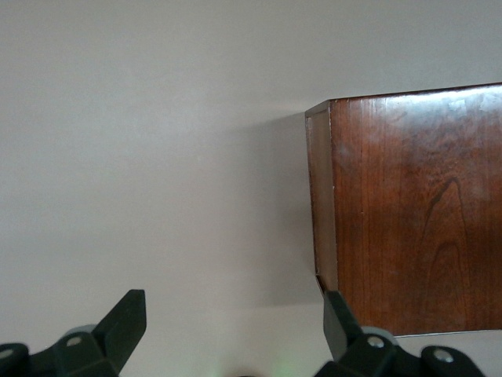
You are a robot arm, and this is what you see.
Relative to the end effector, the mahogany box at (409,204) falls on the right.
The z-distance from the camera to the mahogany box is 40.4 centimeters.
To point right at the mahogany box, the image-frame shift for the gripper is up.
